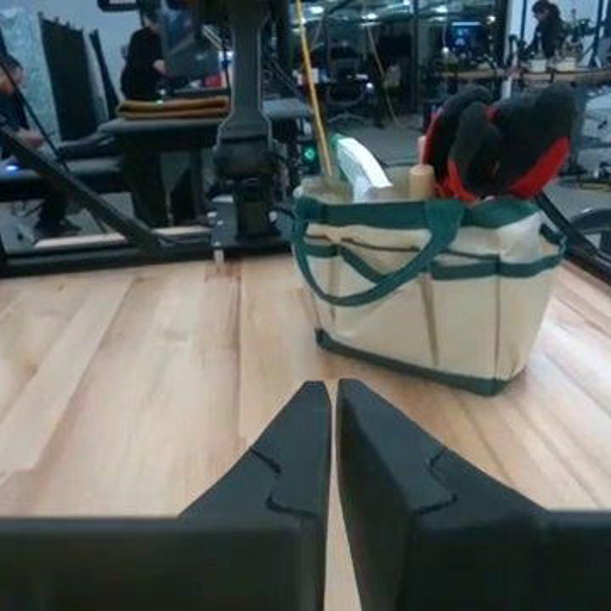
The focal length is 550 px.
Operator: Considering only the vertical axis of the image, is the bag @ (x=426, y=272) down or up from the pale turned wooden tool handle @ (x=423, y=175)?
Robot: down
Operator: Is the bag @ (x=426, y=272) narrow enough relative to a 10 centimeters gripper opening? True or false?
Robot: False
Operator: Does the bag @ (x=426, y=272) need to be pushed right or left to be horizontally centred in the photo?
Robot: left
Operator: Right or left: which way would the pale turned wooden tool handle @ (x=423, y=175) need to move to be horizontally centred in the frame?
Robot: left
